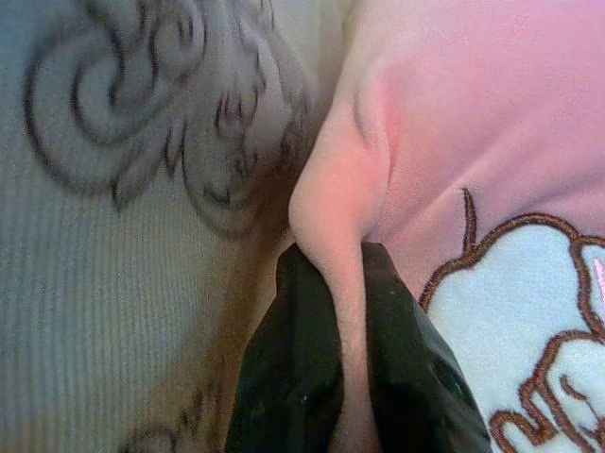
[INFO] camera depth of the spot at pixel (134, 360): 7.0 centimeters
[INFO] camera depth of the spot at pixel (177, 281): 8.0 centimeters
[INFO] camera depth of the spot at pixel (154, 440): 7.3 centimeters
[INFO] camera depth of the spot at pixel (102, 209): 6.7 centimeters
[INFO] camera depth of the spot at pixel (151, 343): 7.3 centimeters
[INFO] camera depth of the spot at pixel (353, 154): 9.1 centimeters
